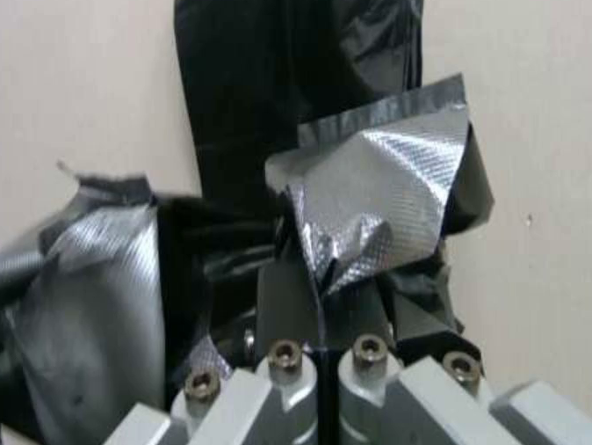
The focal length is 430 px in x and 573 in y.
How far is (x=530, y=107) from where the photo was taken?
1.311 ft

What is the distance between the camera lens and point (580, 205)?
15.87 inches

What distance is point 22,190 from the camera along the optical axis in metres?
0.583

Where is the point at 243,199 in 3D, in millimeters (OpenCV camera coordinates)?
(-57, -19, 459)

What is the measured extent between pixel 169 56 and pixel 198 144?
9.3cm

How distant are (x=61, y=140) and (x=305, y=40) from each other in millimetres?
358

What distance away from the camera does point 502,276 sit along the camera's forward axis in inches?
17.01

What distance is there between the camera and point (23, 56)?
54.0 cm

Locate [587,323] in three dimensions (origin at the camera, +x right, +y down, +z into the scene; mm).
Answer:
(275, 71, 420)

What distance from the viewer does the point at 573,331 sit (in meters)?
0.424

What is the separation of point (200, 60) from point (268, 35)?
0.254 ft

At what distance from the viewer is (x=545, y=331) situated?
43.1 centimetres

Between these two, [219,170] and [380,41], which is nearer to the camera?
[380,41]

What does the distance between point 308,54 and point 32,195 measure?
43.4cm

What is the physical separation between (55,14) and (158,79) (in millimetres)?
157

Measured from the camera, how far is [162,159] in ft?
1.666

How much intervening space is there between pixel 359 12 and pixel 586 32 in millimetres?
206

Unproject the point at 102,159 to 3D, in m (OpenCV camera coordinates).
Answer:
(-0.247, -0.060, 0.533)

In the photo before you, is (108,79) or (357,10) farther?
(108,79)

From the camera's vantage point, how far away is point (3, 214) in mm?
601
